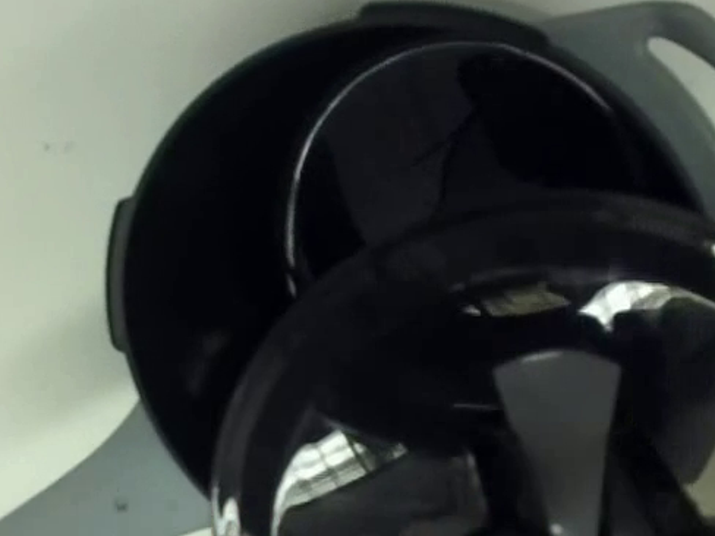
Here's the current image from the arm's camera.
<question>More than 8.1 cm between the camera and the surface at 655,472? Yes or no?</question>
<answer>Yes</answer>
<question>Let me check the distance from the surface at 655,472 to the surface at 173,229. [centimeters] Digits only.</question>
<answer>10.4</answer>
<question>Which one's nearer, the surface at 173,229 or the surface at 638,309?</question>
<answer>surface at 638,309</answer>
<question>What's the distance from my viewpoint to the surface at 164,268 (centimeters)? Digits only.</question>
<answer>21.1</answer>
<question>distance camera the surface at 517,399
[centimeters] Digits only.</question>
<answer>16.7</answer>
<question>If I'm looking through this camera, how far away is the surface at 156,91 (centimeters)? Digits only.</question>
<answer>27.8</answer>
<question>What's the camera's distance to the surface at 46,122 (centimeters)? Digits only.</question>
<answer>28.6</answer>
